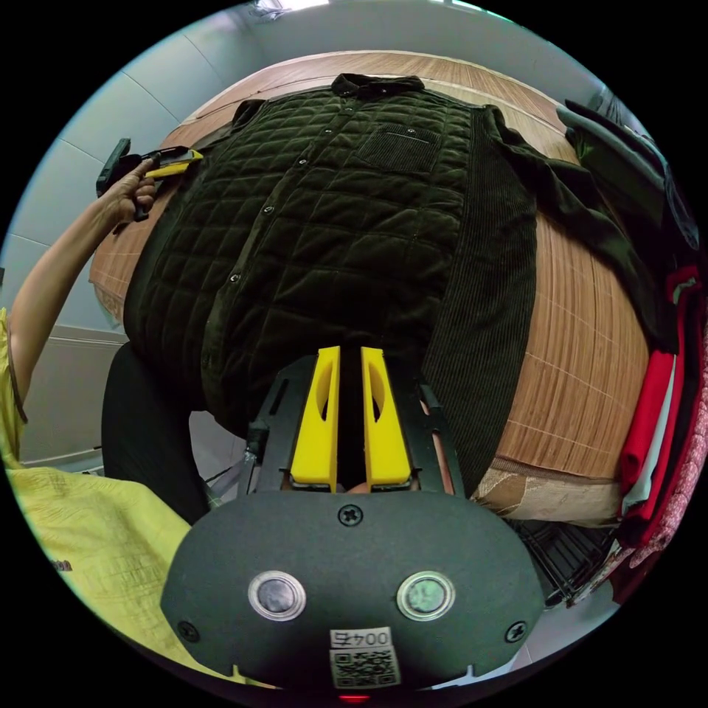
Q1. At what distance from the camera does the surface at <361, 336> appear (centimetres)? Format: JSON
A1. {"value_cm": 19}

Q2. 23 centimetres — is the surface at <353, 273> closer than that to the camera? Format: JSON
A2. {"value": true}

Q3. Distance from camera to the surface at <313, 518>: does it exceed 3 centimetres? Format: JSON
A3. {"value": true}

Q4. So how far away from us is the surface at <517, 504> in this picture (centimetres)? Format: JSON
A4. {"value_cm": 17}

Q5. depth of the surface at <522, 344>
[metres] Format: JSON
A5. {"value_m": 0.16}

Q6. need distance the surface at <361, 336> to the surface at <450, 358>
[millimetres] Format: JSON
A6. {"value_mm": 84}

